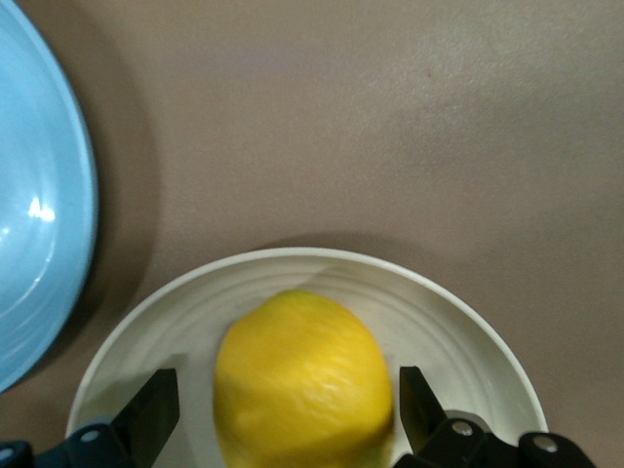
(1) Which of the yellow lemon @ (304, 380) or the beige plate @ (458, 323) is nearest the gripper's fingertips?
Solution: the yellow lemon
